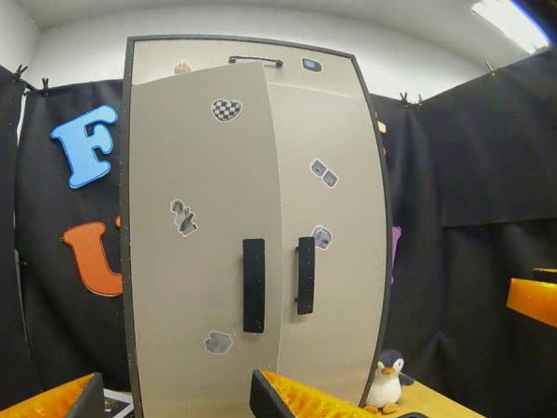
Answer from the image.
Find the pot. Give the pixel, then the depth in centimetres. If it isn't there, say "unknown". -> unknown
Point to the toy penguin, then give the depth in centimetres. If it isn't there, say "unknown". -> <386, 379>, 68.7cm
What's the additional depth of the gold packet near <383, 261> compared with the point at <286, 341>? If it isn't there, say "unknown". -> unknown
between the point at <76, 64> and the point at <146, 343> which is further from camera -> The point at <76, 64>
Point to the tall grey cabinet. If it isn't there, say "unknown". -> <253, 52>
